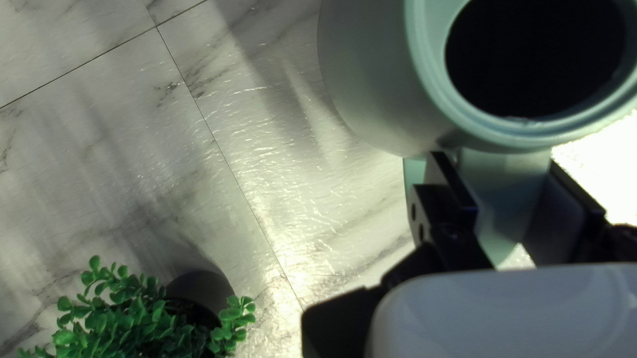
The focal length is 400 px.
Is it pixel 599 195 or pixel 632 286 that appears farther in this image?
pixel 599 195

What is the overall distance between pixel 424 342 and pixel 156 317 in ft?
0.688

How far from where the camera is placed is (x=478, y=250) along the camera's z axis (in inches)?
4.05

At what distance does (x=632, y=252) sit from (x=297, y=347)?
302 mm

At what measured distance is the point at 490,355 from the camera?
62 mm

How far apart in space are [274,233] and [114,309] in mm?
128

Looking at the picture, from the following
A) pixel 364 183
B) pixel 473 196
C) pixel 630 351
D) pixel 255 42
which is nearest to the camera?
pixel 630 351

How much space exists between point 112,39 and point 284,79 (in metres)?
0.126

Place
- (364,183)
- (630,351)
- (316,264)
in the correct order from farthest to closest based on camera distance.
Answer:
1. (316,264)
2. (364,183)
3. (630,351)

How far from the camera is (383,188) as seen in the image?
0.310 m

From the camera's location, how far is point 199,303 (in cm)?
27.7

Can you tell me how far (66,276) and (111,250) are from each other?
0.051m

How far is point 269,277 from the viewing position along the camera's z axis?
0.337 metres

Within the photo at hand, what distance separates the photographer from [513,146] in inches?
4.61

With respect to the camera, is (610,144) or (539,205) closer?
(539,205)

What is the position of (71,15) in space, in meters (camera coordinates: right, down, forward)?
(-0.175, -0.116, 0.288)

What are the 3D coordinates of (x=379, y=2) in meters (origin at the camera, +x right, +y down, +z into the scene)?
(0.017, -0.049, 0.113)

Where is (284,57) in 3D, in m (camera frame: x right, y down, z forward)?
(-0.024, -0.085, 0.288)

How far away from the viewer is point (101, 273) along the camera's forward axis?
0.230 m

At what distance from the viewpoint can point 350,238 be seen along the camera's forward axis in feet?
1.060

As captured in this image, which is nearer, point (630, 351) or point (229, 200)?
point (630, 351)

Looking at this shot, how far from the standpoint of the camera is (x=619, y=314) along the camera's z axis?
0.068 meters

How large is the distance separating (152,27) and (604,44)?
270 mm
